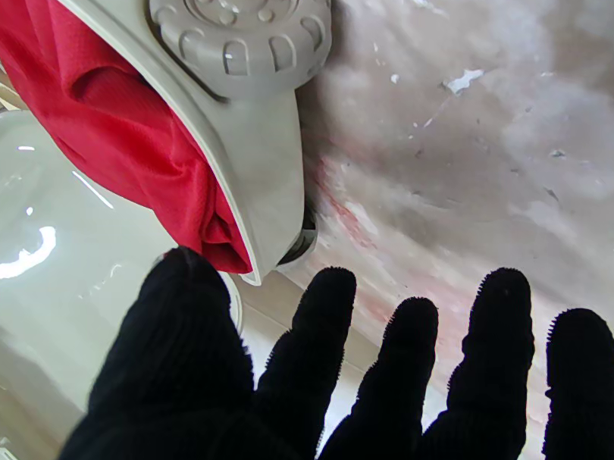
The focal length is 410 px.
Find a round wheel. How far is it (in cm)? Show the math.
Pixel: (242, 29)
Edge pixels: (158, 38), (332, 38)
Apparent size = 332 - 158 = 174 px
Real size ≈ 5.4 cm
Distance from the camera = focal length × real size / apparent size = 410 × 5.4 / 174 = 12.7 cm
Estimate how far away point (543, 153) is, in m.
0.13
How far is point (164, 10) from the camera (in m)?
0.12
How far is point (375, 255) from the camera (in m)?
0.27
